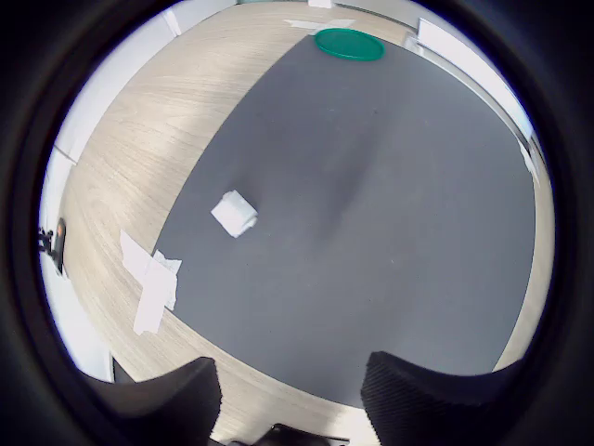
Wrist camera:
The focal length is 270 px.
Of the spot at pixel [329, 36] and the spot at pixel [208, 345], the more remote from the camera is the spot at pixel [329, 36].
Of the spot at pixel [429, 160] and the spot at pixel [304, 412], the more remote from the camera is the spot at pixel [429, 160].
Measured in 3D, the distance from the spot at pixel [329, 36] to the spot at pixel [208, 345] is 354 mm.
